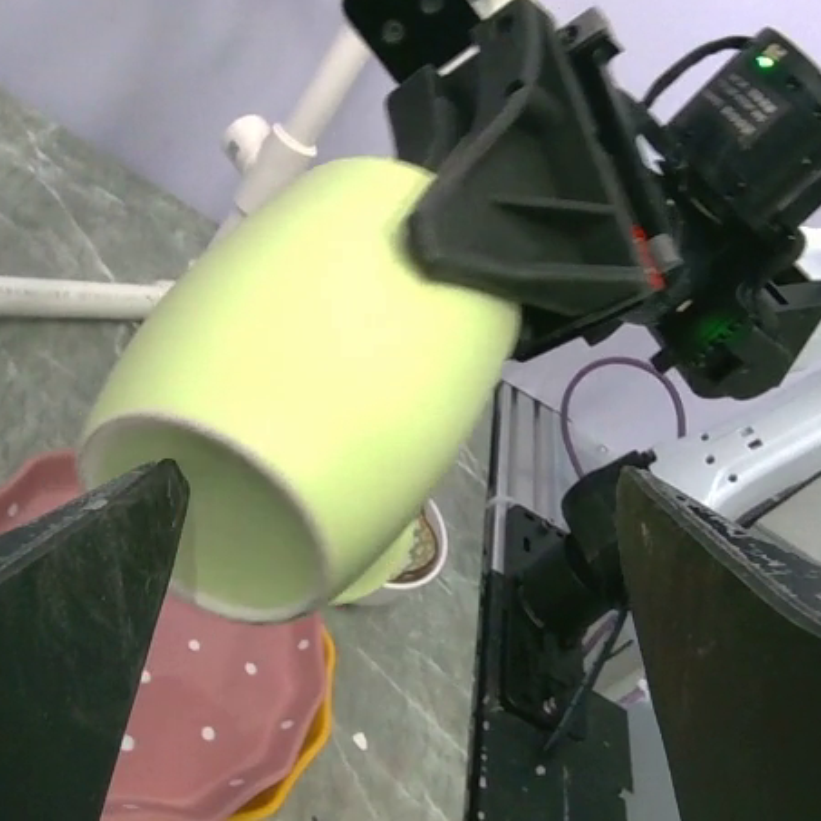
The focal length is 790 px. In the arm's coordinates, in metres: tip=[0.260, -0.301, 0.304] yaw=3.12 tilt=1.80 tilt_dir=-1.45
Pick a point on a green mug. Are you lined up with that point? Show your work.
Green mug: at (303, 377)
Where the gripper would land if lowered vertically: (383, 498)
Error right in the picture ≈ -0.024 m
Error up in the picture ≈ 0.009 m
Picture right, in the arm's axes = (cos(yaw), sin(yaw)) = (cos(3.12), sin(3.12)) = (-1.000, 0.022)
Picture up, in the arm's axes = (-sin(yaw), cos(yaw)) = (-0.022, -1.000)
Move = error right × picture right + error up × picture up = -0.024 × (-1.000, 0.022) + 0.009 × (-0.022, -1.000) = (0.024, -0.010) m
New position = tip + move = (0.260, -0.301) + (0.024, -0.010) = (0.284, -0.311) m
Length of the move = √(0.024² + (-0.010)²) = 0.026 m
Lined up (within 0.02 m)? 0.026 ≥ 0.02, so no
